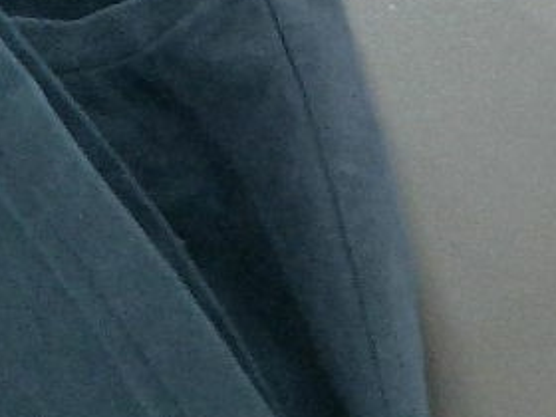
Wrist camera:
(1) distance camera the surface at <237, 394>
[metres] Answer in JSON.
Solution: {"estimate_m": 0.18}
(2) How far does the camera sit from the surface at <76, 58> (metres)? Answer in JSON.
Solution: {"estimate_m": 0.22}
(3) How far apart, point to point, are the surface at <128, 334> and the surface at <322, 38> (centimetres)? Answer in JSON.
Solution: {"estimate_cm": 8}
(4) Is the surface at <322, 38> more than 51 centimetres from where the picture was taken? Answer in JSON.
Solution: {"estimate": false}
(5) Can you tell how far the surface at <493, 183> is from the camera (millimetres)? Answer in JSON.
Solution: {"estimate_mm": 222}
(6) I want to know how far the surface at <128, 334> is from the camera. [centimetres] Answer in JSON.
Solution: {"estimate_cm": 20}
